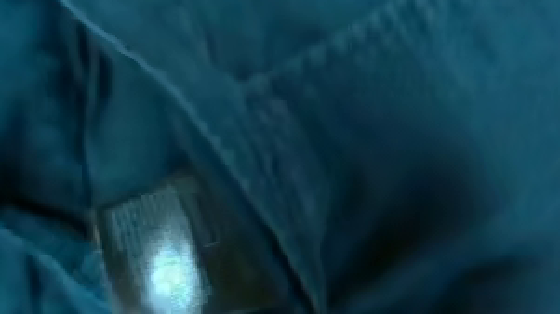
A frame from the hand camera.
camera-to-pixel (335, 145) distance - 6.3 inches.
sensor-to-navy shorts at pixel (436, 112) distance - 6.3 inches.
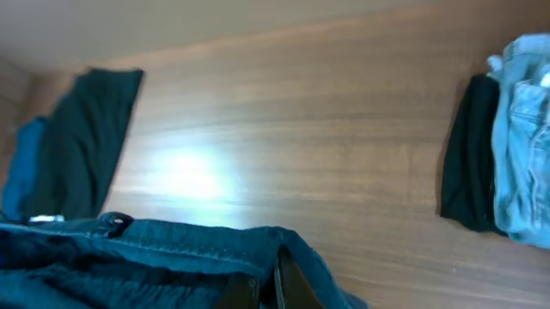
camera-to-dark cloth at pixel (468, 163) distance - 16.2 inches.
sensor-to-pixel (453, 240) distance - 16.0 inches.
